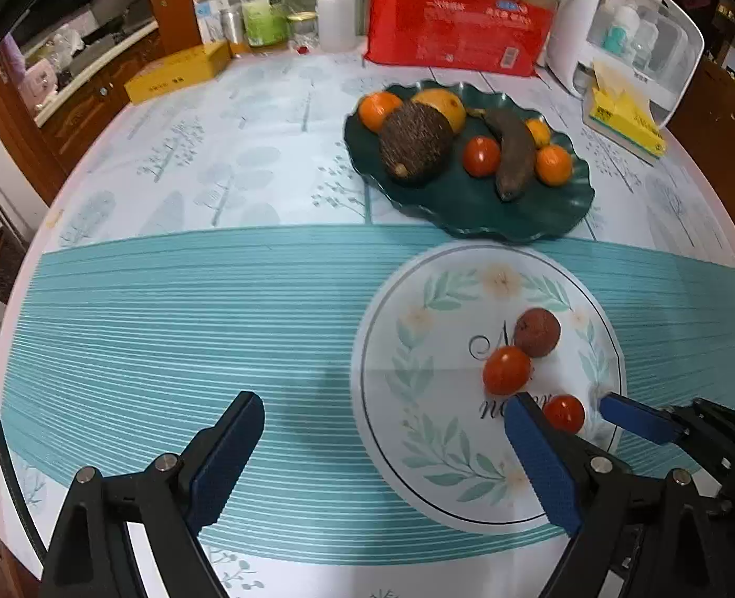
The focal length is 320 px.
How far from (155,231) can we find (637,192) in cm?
53.5

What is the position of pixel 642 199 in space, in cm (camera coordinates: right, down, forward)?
(33.8, -12.8, 27.7)

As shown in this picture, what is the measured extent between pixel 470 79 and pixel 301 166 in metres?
0.31

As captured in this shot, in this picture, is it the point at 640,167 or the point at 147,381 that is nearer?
the point at 147,381

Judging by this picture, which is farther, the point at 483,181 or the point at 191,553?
the point at 483,181

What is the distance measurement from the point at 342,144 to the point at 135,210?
0.722ft

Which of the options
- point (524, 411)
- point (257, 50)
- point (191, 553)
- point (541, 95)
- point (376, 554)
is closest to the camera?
point (191, 553)

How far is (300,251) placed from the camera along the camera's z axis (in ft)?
0.75

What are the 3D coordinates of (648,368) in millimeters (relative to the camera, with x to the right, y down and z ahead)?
(228, 55, 184)

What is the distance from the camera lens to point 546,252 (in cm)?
23.2

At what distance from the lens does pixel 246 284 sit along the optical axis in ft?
0.71

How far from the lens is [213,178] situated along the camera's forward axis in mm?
270

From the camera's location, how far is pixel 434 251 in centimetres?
22.9

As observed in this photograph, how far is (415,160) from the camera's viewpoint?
0.22m

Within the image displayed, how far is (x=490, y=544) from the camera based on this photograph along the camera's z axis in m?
0.14

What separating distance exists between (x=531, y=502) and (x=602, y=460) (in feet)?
0.41

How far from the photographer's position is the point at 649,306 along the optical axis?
210mm

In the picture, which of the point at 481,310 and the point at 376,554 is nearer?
the point at 376,554

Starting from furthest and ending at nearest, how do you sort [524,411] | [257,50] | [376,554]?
[257,50] → [376,554] → [524,411]

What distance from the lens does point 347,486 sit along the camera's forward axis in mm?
159

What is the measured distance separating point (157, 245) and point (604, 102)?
57.2 centimetres

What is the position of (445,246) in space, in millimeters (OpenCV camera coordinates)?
(57, -39, 232)

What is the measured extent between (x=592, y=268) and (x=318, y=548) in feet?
0.95
